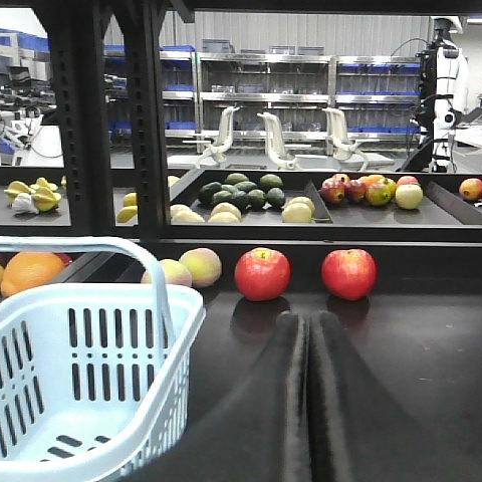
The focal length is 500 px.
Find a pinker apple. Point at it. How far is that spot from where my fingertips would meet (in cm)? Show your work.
Where the fingertips would meet: pixel (307, 349), depth ≈ 12.0 cm
Pinker apple: pixel (347, 270), depth ≈ 84.6 cm
Ahead = object depth - fingertip depth = 84.6 - 12.0 = 72.6 cm
Right of the fingertips ≈ 7.0 cm
Down from the fingertips ≈ 4.8 cm
Straight-line distance = sqrt(ahead^2 + right^2 + down^2) = sqrt(72.6^2 + 7.0^2 + 4.8^2) = 73.1 cm
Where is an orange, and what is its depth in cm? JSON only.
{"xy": [31, 268], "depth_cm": 81.2}
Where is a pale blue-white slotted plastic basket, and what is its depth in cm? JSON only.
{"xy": [89, 356], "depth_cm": 54.8}
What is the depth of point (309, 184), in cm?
165.1
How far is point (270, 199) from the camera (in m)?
1.489
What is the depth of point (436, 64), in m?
2.397
